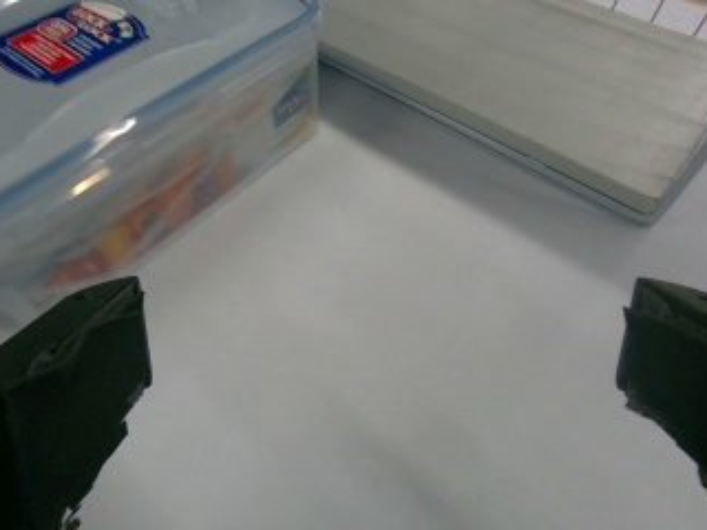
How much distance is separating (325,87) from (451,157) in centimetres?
9.2

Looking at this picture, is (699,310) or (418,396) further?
(418,396)

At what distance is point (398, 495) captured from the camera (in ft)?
0.53

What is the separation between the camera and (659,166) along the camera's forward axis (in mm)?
228

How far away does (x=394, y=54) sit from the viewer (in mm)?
284

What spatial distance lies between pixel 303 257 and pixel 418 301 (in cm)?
5.5

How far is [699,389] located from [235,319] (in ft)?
0.53

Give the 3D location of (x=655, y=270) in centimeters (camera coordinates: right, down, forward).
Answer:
(12.9, 0.2, 20.8)

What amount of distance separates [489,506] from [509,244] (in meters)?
0.11

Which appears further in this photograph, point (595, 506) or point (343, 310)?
point (343, 310)

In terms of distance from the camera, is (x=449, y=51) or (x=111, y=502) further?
(x=449, y=51)

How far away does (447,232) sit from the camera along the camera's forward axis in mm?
223

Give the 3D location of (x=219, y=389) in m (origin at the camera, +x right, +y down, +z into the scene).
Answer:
(-0.051, 0.048, 0.181)

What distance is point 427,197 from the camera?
9.27 inches

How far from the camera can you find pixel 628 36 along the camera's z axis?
293 mm

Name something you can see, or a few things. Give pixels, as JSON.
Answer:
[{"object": "container", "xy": [82, 142]}]

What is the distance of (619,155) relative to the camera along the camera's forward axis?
23.3 centimetres

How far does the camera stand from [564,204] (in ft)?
0.76
